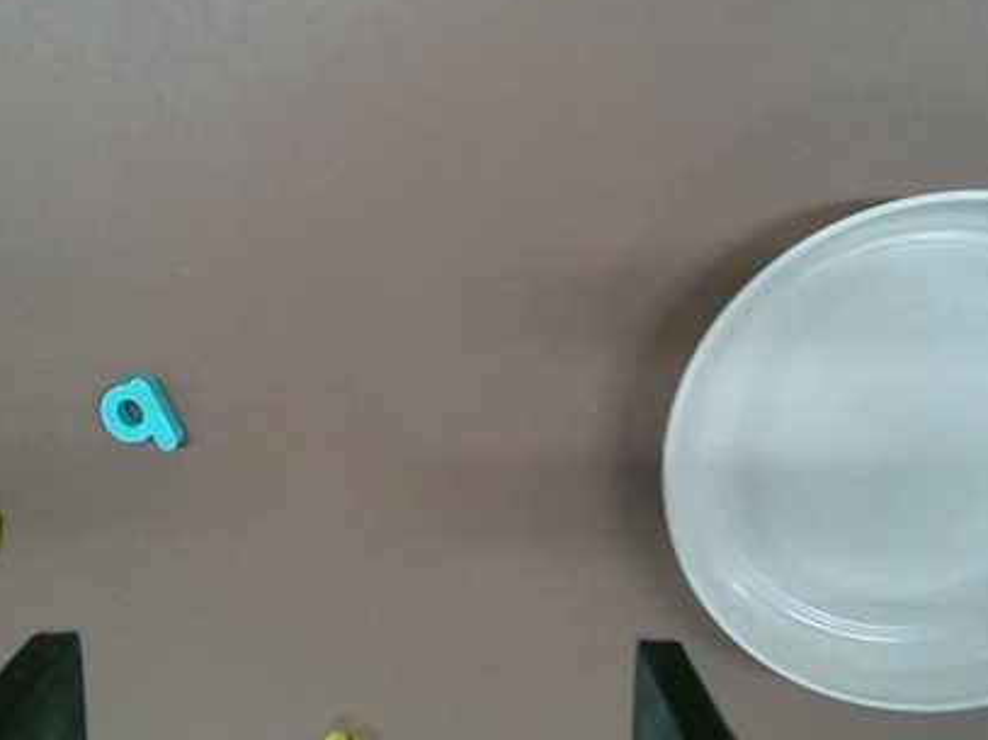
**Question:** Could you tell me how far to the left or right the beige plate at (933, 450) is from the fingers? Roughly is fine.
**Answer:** right: 8 inches

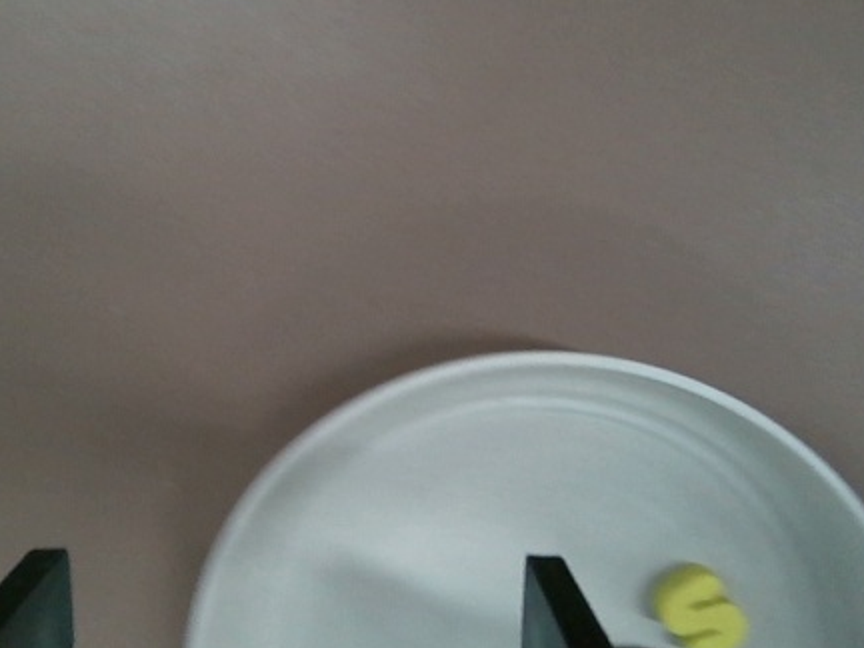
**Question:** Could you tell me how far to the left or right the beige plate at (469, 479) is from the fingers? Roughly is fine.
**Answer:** right: 2 inches

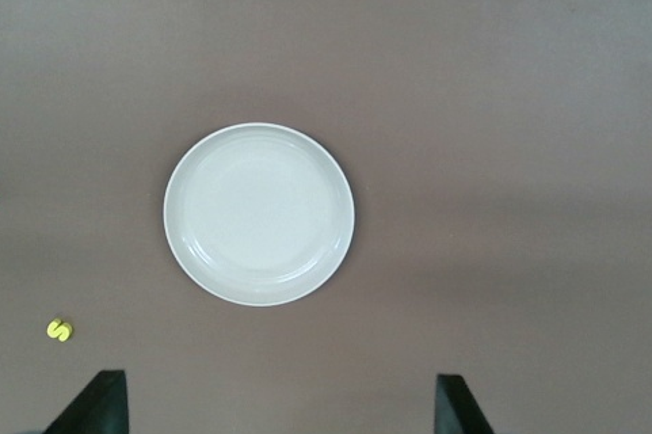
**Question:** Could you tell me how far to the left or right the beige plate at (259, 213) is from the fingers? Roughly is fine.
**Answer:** left: 2 inches

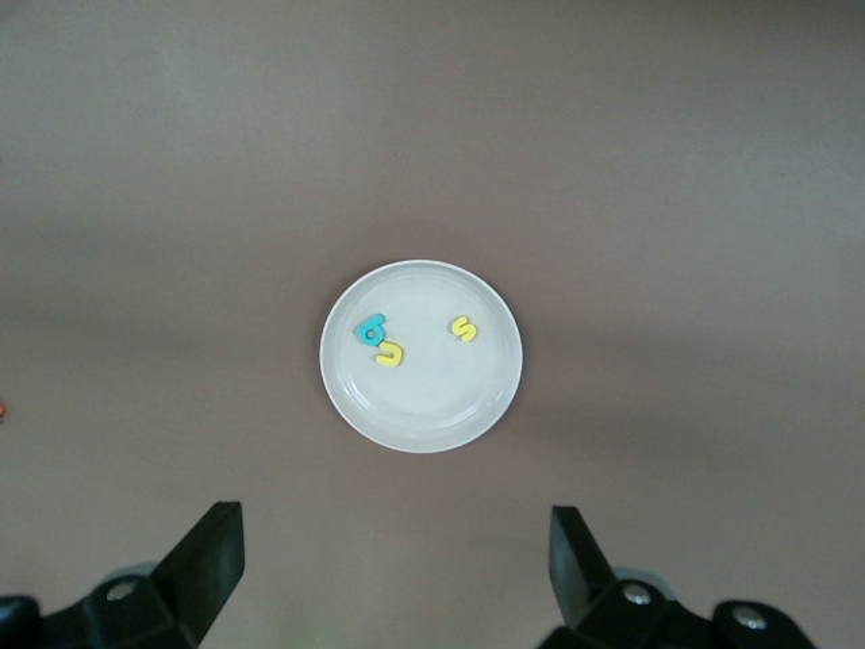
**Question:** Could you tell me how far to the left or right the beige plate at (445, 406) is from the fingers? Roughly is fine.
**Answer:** right: 1 inch

